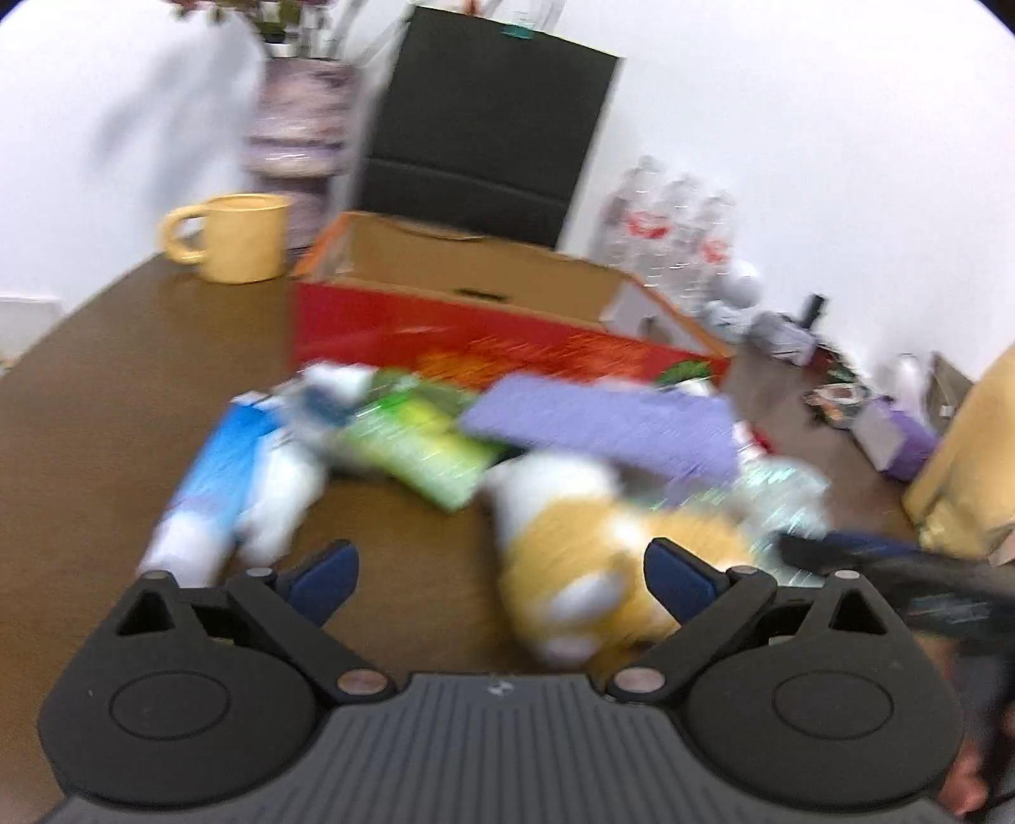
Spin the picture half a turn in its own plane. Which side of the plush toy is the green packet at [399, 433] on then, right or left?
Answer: right
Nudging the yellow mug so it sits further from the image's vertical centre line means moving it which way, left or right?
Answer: left
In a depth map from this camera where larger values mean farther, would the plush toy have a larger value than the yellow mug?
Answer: no
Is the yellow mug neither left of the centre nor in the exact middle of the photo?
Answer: no
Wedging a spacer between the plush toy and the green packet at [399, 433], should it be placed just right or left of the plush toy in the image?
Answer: left
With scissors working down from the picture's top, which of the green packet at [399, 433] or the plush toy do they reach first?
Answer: the green packet
